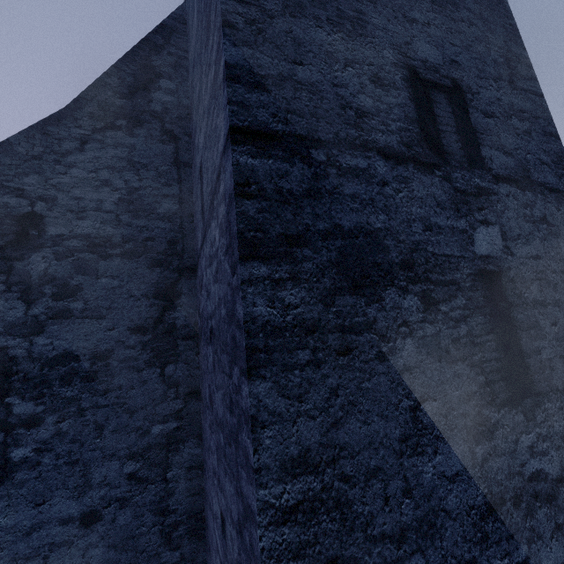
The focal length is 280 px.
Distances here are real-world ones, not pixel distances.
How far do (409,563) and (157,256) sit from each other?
3594 mm

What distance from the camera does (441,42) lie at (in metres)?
2.47

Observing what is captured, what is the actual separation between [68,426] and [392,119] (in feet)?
13.4

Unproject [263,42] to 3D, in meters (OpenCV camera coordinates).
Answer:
(-0.12, -1.46, 1.72)

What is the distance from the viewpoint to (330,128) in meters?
1.75

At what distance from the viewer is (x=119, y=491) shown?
9.60ft

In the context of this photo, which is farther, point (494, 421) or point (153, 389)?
point (153, 389)

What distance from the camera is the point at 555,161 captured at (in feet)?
8.76

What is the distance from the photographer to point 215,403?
7.11 feet

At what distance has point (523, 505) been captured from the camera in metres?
1.55

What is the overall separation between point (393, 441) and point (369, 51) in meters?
2.58

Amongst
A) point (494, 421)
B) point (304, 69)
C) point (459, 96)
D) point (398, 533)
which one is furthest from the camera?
point (459, 96)

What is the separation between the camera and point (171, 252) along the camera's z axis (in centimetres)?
371

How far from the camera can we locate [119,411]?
310cm

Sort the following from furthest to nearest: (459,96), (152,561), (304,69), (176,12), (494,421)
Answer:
(176,12)
(152,561)
(459,96)
(304,69)
(494,421)

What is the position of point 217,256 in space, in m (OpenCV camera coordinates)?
(-0.45, -0.18, 1.96)

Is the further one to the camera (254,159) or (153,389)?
(153,389)

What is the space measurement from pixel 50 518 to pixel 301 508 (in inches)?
121

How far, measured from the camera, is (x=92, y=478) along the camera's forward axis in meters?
2.88

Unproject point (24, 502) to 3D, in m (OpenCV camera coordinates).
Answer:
(-2.44, 2.09, 2.67)

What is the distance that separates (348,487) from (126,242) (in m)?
3.52

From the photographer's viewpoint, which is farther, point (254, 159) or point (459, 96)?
point (459, 96)

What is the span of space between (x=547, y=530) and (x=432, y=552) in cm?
84
